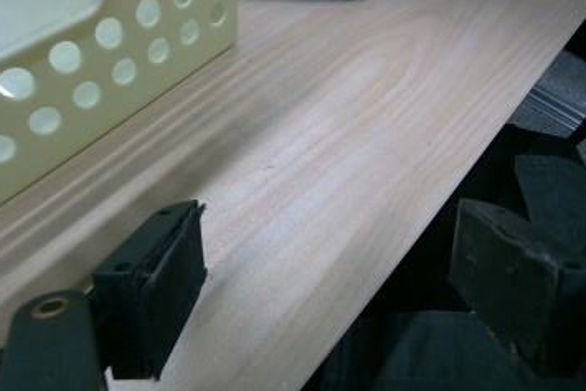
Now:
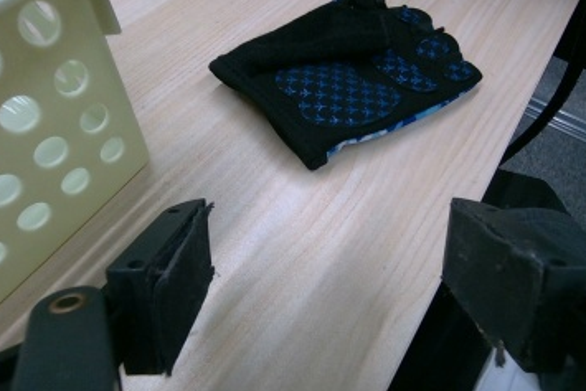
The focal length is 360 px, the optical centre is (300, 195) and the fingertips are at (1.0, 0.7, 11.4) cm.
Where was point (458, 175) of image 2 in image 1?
[501, 84]
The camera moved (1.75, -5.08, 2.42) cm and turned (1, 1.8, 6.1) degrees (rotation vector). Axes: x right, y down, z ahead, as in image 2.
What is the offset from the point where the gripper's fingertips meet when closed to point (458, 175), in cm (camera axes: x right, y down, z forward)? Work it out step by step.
Same point in image 1: (501, 84)
Lens distortion: small
Without the rotation = (501, 84) rotated by (-1, -1.8, -6.1) degrees = (473, 73)
Disparity in y = 73 - 175 = -102 px
Pixels from centre = 73 - 195 = -122 px
Depth = (focal length · move down - pixels from centre · move ahead) / disparity = (360 · (-5.08) - (-122) · 2.42) / (-102) = (-1828.8 - (-295.24)) / (-102) = -1533.56 / (-102) = 15.0 cm
Right of the camera = (x - centre x) · depth / focal length = (458 - 300) · 15.0 / 360 = 6.6 cm
Down from the camera = (y - centre y) · depth / focal length = (175 - 195) · 15.0 / 360 = -0.8 cm
Offset = (right, down, depth) - fingertips = (6.6, -0.8, 15.0) - (1.0, 0.7, 11.4) = (5.6, -1.5, 3.6) cm
Between the fingers? no
